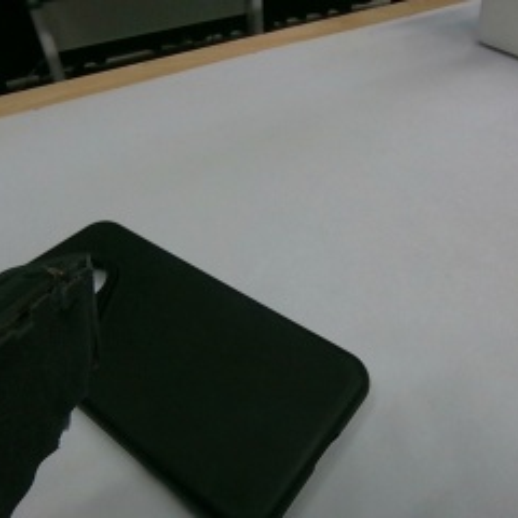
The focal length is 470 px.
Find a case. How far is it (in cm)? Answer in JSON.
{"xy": [223, 393], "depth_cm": 16.8}
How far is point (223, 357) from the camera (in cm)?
18.0
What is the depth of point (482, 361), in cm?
18.7
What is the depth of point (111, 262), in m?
0.221
